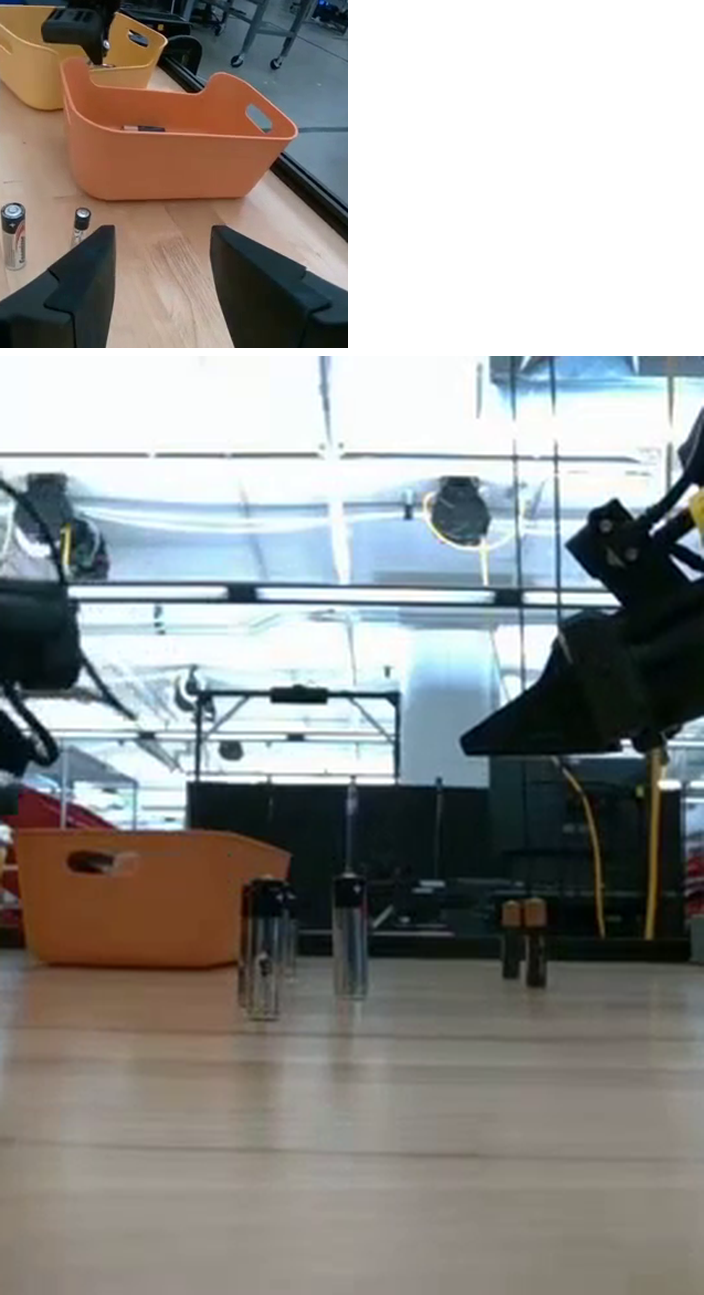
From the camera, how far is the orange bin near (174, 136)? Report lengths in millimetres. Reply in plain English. Close to 265 mm.
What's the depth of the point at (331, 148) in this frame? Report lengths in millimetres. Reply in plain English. 2727 mm.
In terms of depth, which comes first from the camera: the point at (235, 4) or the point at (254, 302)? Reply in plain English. the point at (254, 302)
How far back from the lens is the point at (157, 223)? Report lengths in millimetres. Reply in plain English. I'd estimate 303 mm.
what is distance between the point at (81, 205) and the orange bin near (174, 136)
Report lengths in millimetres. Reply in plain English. Close to 98 mm.
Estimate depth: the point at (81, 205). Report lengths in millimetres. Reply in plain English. It's 294 mm away.
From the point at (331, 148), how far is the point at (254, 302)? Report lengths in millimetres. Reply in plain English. Best guess: 2876 mm.
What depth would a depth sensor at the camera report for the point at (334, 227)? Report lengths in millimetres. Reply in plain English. I'd estimate 367 mm.
